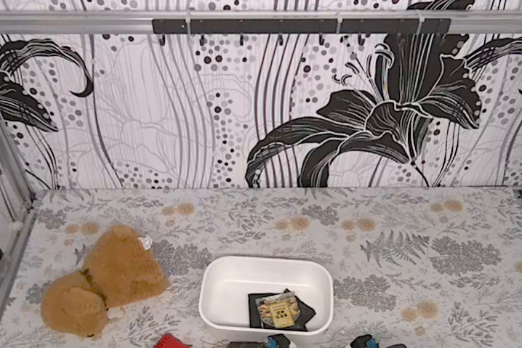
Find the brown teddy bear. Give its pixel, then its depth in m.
(122, 268), 0.971 m
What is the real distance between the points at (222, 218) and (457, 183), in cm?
56.9
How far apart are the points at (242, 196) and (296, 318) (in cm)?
35.6
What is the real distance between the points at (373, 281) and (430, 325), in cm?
13.9
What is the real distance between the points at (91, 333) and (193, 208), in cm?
37.5
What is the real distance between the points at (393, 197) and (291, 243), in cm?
28.0
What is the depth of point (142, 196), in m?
1.236
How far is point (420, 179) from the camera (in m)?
1.251
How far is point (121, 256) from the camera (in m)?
0.968
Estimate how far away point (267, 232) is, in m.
1.169
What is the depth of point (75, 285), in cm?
94.6
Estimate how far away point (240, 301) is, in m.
1.036
